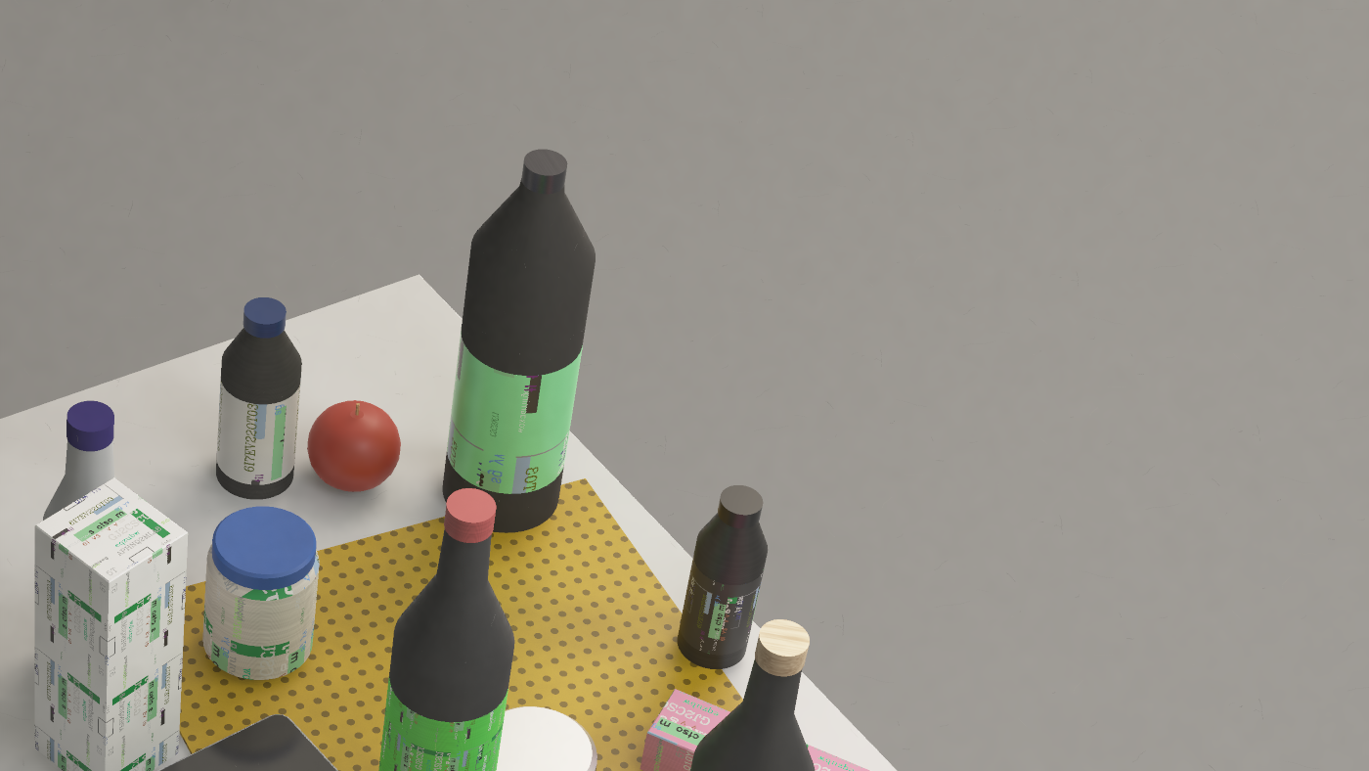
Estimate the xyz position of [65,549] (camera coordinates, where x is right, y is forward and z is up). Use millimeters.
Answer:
(-385, 1868, -102)

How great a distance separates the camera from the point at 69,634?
1.912 metres

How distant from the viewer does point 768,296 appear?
377.7cm

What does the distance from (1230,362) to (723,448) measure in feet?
2.307

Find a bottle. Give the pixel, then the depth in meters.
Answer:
(451, 656), 1.849 meters

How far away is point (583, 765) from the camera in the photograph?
202.0 cm

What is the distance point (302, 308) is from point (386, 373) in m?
1.309

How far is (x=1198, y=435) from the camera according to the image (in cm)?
369.0

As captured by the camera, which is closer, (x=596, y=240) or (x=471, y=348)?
(x=471, y=348)

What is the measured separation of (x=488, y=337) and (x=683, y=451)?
1433mm

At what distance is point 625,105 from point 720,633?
78.62 inches

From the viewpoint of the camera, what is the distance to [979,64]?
4239mm

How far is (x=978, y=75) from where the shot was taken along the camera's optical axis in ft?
13.832

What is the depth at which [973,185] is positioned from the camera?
4.018 meters

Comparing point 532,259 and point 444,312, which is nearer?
point 532,259

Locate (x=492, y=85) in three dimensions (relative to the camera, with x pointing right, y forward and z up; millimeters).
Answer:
(-258, 4036, 402)

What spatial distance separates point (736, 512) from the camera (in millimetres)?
2069

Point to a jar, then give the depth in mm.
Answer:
(260, 593), 2026 mm

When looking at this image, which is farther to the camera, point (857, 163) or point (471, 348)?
point (857, 163)
